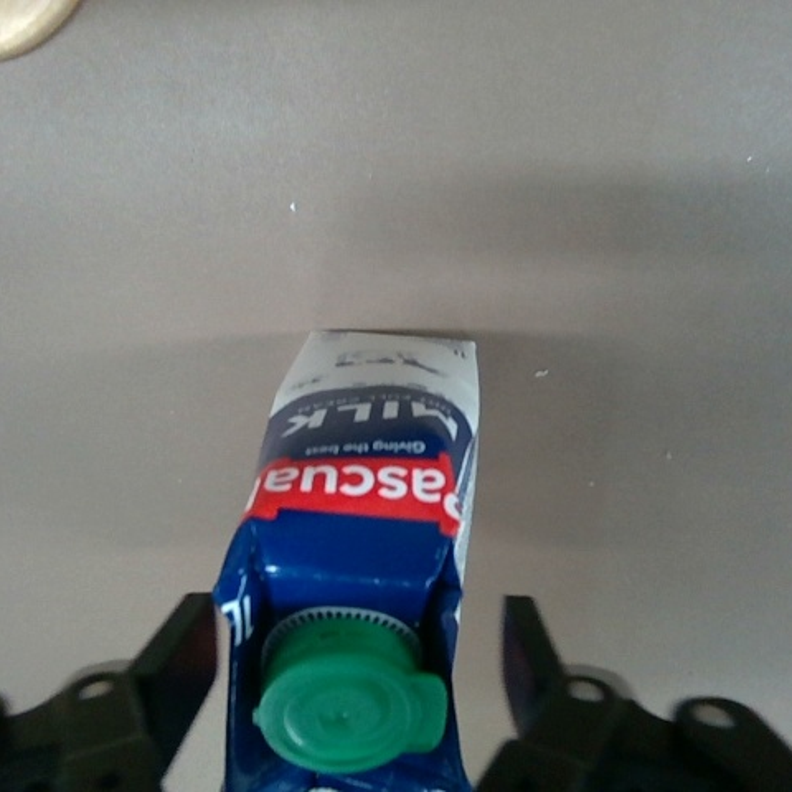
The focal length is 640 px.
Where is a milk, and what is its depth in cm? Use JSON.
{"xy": [368, 444], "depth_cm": 14.6}
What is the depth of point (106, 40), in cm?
25.0
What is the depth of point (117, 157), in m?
0.266
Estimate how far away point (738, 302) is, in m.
0.281
